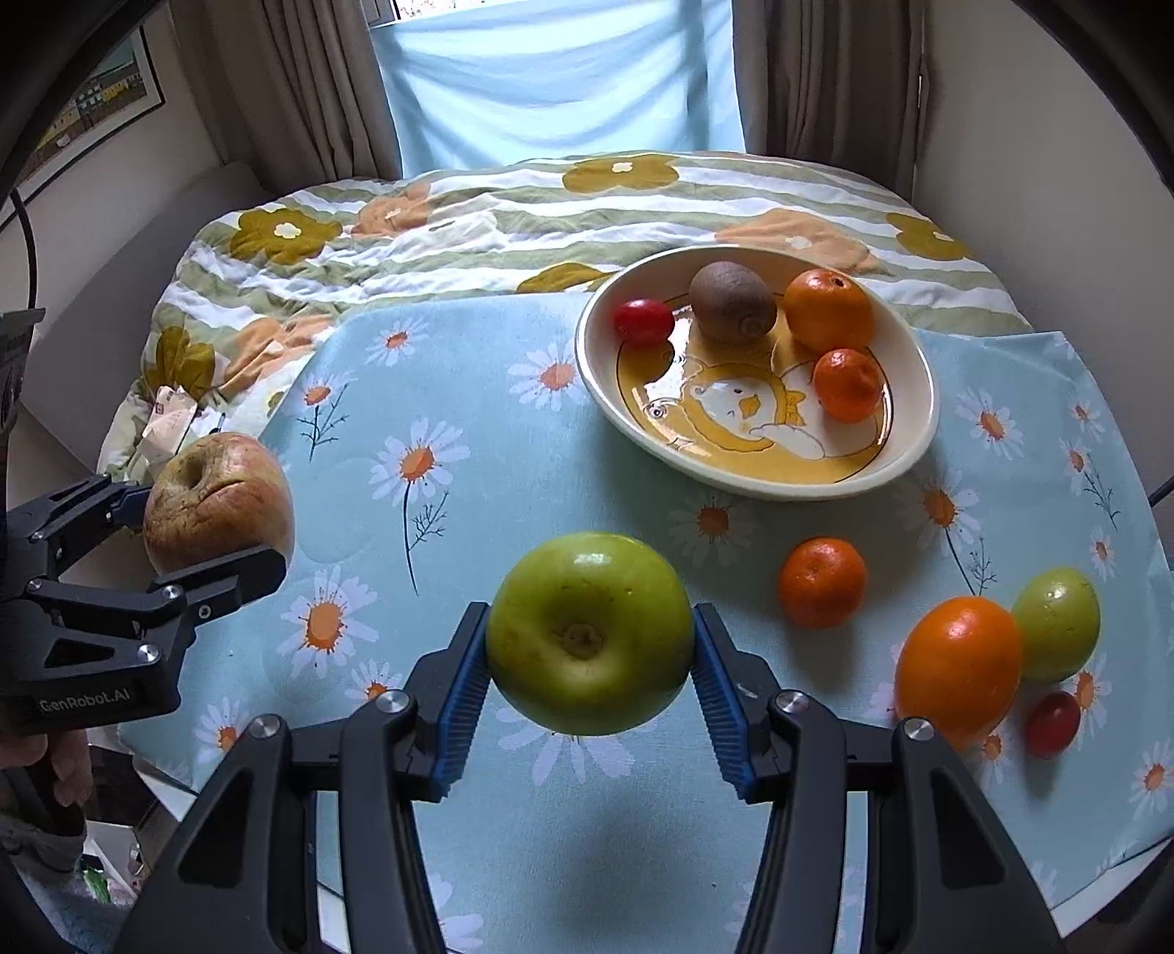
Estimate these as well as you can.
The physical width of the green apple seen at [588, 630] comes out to 5 cm.
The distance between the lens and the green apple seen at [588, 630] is 9 cm.
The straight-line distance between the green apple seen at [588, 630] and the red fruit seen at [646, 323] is 19 cm.
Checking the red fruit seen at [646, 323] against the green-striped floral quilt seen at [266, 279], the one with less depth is the red fruit.
